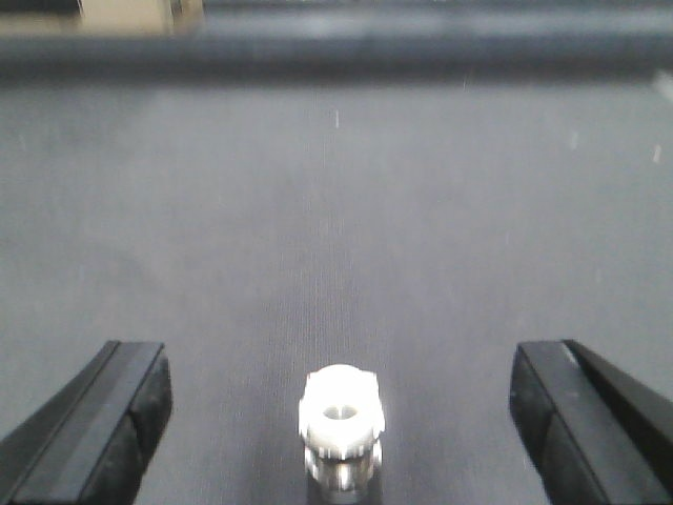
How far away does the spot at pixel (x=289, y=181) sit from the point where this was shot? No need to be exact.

About 0.63 m.

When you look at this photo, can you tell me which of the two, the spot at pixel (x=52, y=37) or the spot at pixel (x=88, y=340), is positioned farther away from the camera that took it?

The spot at pixel (x=52, y=37).

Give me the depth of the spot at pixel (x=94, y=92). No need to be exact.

About 0.80 m.

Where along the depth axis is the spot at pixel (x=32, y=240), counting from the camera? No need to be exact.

About 0.55 m.

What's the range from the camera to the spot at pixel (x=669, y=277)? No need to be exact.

About 0.50 m.

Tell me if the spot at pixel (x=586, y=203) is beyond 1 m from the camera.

No.

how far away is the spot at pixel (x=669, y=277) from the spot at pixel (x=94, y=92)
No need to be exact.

About 0.79 m.

